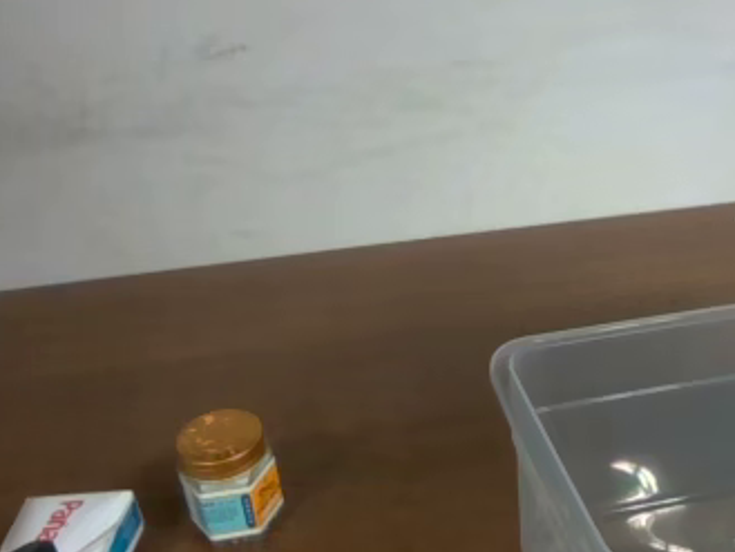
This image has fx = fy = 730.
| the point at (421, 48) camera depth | 577 mm |
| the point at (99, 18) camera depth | 550 mm |
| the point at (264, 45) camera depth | 566 mm |
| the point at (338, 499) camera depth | 354 mm |
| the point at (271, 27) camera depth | 562 mm |
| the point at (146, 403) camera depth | 451 mm |
